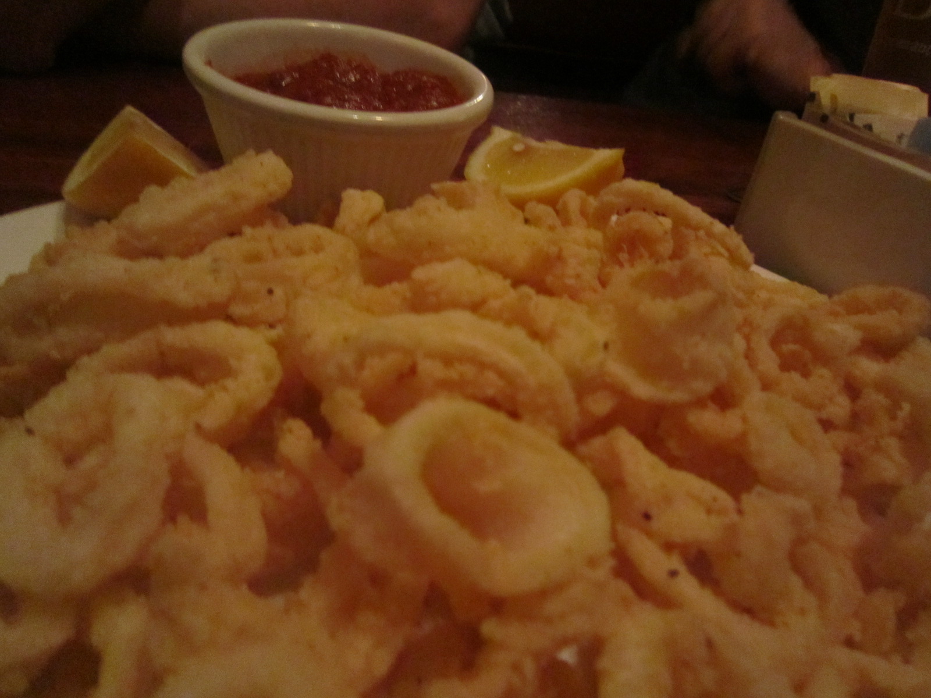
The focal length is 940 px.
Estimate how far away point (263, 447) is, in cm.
18.2
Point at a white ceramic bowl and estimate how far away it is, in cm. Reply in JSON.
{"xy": [323, 128], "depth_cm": 24.1}
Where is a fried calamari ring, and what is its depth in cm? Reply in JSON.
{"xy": [431, 360], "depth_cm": 16.3}
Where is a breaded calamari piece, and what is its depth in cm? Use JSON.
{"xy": [186, 212], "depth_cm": 19.9}
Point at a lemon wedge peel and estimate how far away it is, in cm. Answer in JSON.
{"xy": [540, 167], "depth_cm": 27.9}
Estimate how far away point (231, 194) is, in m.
0.203
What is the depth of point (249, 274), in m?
0.195
